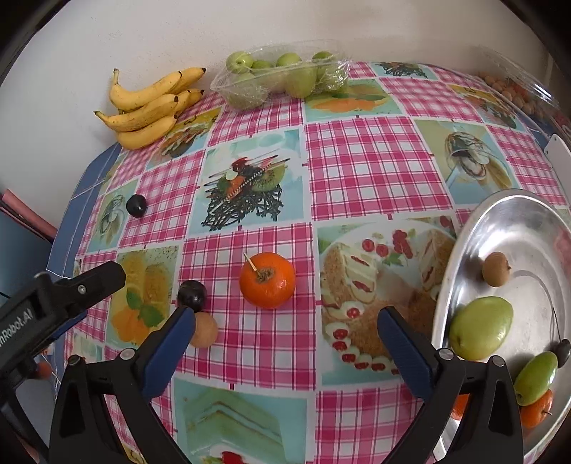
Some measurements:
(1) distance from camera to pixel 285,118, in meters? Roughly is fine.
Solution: 0.23 m.
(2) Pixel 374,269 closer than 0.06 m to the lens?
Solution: No.
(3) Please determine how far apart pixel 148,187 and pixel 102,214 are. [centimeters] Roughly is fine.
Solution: 13 cm.
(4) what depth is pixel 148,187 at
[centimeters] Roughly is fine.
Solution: 25 cm.
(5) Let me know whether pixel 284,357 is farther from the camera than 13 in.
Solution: No.
